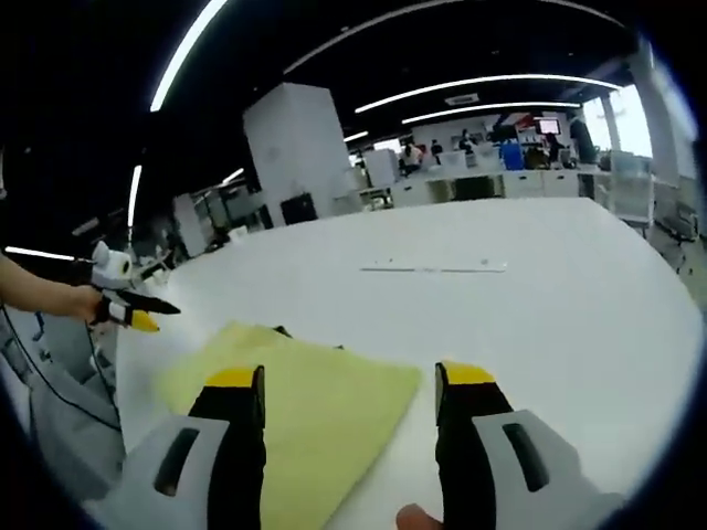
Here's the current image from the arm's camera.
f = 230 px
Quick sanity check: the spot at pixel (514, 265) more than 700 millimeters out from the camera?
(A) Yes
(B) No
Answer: B
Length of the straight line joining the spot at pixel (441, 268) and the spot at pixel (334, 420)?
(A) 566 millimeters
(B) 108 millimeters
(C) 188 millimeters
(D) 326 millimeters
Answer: D
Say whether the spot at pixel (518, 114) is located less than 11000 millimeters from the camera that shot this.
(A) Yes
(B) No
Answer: A
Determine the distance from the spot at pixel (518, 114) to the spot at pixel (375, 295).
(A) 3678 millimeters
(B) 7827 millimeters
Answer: B
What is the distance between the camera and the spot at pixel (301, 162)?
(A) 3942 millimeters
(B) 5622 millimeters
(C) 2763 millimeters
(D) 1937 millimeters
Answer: C
